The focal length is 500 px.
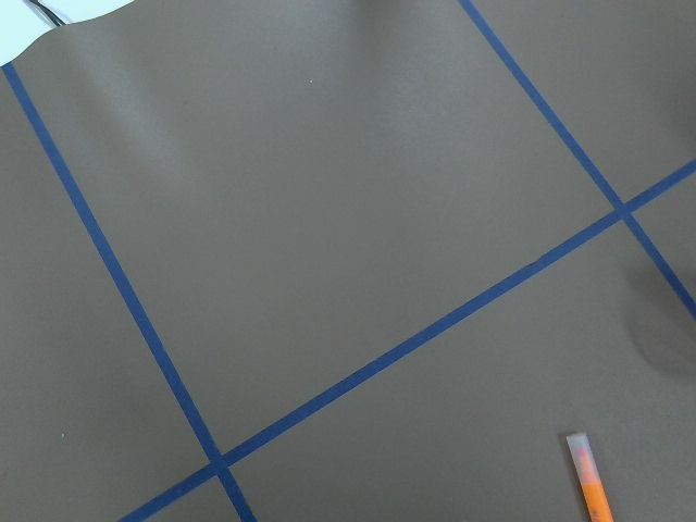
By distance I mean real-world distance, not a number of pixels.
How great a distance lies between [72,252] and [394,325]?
27.6cm

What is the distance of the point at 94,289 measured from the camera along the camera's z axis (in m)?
0.416

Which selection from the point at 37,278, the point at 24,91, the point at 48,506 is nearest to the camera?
the point at 48,506

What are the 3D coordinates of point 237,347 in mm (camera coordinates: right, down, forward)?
(-90, 69, 411)

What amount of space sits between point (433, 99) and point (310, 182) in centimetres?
13.8

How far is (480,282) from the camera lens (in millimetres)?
430

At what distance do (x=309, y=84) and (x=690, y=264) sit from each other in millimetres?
373

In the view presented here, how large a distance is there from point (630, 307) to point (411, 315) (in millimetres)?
188

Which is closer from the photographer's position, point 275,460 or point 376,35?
point 275,460

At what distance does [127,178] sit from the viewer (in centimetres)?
43.6

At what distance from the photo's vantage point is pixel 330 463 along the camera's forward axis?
39.6cm

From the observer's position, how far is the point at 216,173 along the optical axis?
440 millimetres

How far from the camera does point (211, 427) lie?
398 mm

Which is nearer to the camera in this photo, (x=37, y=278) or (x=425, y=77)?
(x=37, y=278)

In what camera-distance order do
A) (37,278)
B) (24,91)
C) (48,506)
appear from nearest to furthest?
(48,506)
(37,278)
(24,91)

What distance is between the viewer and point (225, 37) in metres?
0.466

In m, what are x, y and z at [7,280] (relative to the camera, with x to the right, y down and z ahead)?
(-0.281, 0.014, 0.415)

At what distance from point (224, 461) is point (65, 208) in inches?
9.86

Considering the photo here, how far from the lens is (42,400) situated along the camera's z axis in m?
0.398

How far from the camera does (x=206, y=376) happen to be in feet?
1.331

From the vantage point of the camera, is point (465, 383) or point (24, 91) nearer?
point (465, 383)

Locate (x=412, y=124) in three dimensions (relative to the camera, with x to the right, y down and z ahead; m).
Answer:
(0.058, -0.125, 0.456)

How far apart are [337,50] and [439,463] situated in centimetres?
37.2
